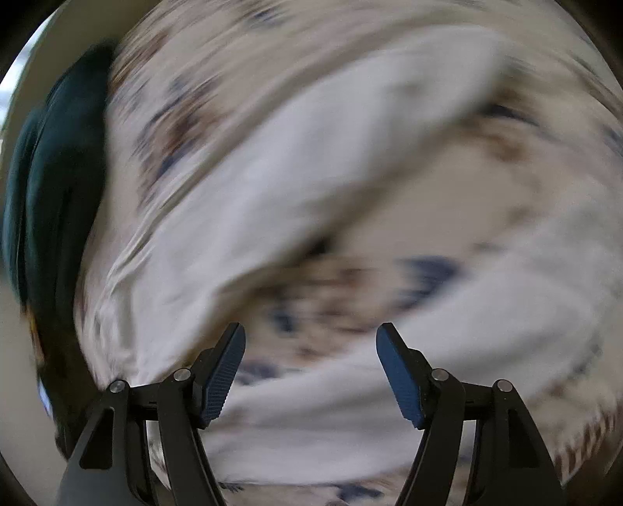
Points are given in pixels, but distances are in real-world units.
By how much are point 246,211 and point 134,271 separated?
16.0 cm

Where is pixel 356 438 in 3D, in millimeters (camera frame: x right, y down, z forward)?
(31, 113, 125)

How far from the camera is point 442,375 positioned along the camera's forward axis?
0.069m

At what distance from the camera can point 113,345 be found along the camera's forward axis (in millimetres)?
247

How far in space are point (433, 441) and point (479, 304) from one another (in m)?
0.080

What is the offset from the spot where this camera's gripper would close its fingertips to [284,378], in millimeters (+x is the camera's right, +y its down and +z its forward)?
(-17, 37, 14)

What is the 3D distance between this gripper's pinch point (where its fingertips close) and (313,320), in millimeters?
10

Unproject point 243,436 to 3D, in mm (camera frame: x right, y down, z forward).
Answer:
(-56, 147, 162)

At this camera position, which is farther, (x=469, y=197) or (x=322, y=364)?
(x=322, y=364)

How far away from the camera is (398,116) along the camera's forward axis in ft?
0.340

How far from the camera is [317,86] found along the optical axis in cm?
12.0

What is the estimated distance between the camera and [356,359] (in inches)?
4.95

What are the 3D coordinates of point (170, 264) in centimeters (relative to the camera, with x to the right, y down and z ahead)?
(-11.5, 0.0, 17.7)

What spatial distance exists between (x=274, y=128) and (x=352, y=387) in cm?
16.4

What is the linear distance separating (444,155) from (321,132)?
0.226 ft

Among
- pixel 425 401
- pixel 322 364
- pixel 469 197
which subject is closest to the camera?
pixel 425 401

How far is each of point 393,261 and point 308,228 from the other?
0.048 m

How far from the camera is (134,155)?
0.656 feet

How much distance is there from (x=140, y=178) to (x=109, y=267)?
0.433ft

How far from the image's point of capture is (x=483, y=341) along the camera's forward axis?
9.7cm

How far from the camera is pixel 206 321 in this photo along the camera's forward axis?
0.163 metres

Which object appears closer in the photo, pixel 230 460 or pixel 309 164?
pixel 309 164

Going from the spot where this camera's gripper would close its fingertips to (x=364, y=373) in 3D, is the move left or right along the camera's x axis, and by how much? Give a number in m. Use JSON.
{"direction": "right", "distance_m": 0.030}

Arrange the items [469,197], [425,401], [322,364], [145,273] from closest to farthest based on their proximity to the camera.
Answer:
[425,401]
[469,197]
[322,364]
[145,273]

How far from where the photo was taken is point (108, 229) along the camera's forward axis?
0.233 meters

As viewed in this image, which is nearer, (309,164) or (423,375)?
(423,375)

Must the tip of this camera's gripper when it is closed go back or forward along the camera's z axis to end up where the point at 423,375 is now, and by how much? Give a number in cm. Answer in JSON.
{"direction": "back", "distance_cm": 5.8}
